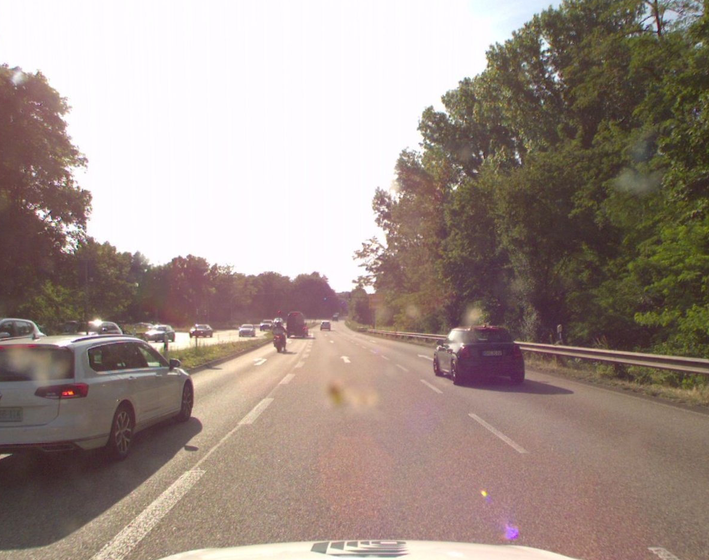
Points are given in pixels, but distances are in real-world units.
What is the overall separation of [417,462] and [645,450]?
8.79 feet

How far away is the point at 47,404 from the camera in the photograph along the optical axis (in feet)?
17.4

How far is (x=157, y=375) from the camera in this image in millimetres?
8187

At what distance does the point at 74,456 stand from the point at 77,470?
30cm

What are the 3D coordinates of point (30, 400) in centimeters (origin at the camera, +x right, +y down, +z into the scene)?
(-298, 110, 526)

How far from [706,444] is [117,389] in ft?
23.2

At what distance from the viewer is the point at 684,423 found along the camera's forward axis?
8391 mm

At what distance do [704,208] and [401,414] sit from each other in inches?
319

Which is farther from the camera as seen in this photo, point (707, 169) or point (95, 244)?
point (95, 244)

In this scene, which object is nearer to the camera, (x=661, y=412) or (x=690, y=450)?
(x=690, y=450)

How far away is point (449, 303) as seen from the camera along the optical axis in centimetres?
4270

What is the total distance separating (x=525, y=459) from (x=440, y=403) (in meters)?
4.66

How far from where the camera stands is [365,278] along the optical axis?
68.2 m

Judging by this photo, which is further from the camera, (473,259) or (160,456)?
(473,259)

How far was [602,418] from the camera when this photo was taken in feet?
29.5

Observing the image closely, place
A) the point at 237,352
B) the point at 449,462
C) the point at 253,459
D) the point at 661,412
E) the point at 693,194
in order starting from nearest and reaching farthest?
the point at 449,462
the point at 253,459
the point at 661,412
the point at 693,194
the point at 237,352

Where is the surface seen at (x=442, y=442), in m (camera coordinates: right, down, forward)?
(1.11, 2.07, 7.32)

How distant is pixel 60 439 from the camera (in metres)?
5.37

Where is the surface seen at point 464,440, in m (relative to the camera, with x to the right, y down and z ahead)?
(1.43, 2.08, 7.48)

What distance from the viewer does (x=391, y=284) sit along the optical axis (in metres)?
62.2

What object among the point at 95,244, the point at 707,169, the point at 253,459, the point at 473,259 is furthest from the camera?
the point at 95,244

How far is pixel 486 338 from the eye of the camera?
43.8 feet

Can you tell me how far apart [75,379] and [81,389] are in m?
0.11
